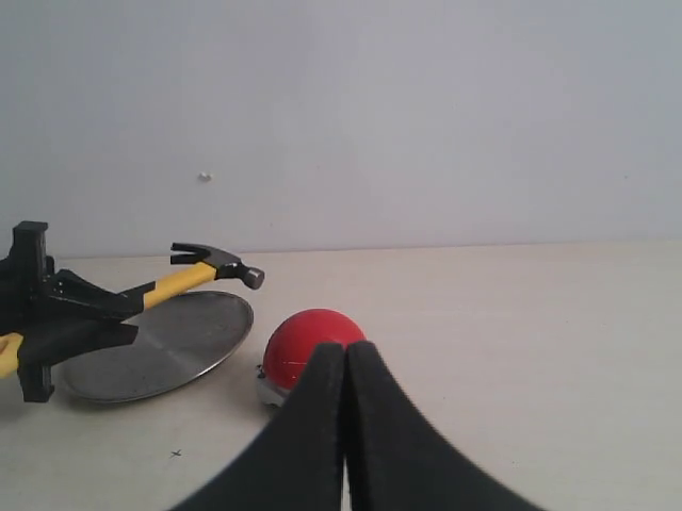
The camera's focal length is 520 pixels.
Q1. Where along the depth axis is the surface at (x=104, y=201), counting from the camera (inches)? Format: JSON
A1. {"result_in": 34.8}

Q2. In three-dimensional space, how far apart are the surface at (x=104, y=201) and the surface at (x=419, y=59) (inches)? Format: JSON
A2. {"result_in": 22.4}

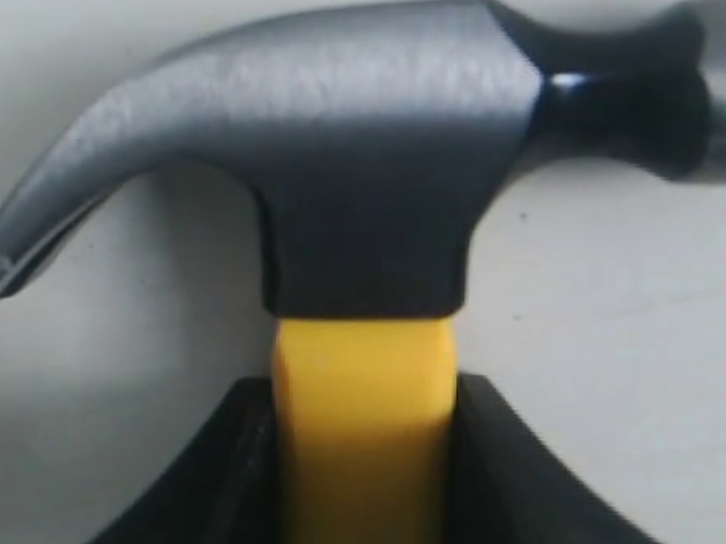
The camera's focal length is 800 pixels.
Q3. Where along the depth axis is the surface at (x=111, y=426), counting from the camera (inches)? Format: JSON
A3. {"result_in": 5.3}

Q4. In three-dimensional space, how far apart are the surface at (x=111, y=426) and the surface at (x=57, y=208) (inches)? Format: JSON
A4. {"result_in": 2.0}

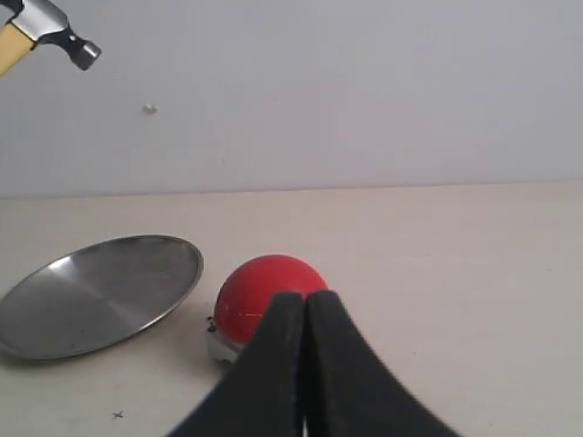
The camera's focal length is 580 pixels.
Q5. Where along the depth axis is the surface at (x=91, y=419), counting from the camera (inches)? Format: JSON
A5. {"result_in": 17.7}

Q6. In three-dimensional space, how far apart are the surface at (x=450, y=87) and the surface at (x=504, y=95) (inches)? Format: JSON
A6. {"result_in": 2.3}

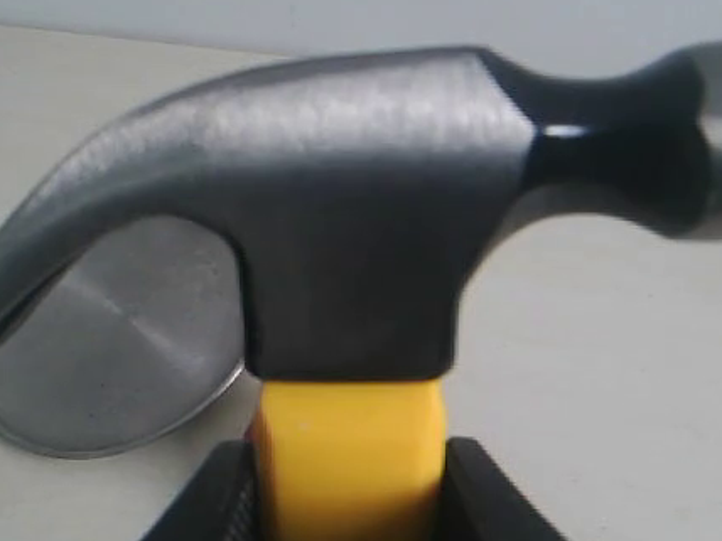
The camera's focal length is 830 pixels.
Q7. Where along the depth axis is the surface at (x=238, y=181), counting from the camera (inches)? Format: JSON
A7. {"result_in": 3.6}

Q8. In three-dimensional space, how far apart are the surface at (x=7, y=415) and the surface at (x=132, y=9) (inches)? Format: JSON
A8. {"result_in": 14.8}

